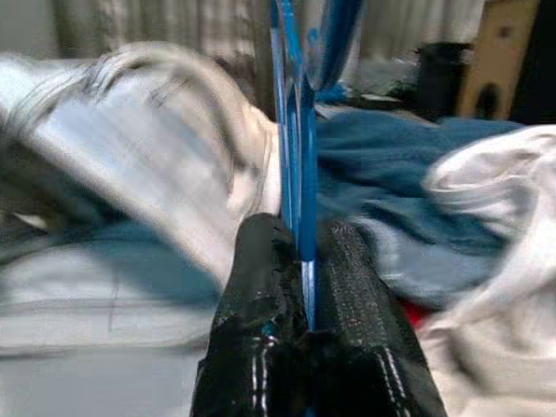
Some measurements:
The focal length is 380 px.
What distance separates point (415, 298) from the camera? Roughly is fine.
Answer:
20 cm
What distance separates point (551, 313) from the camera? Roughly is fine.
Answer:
19 cm
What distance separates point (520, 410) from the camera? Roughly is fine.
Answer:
17 cm
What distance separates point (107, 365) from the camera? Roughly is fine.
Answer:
22 cm
